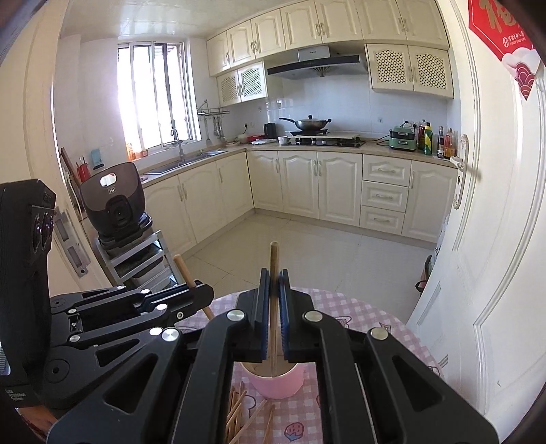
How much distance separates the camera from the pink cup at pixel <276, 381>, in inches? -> Approx. 7.3 in
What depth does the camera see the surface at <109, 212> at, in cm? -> Approx. 63.8 cm
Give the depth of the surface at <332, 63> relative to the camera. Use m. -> Approx. 1.323 m
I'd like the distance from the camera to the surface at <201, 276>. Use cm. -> Approx. 154.3 cm
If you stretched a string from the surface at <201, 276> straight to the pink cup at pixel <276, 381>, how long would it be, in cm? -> Approx. 148.8 cm
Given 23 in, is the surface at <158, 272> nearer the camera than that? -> No
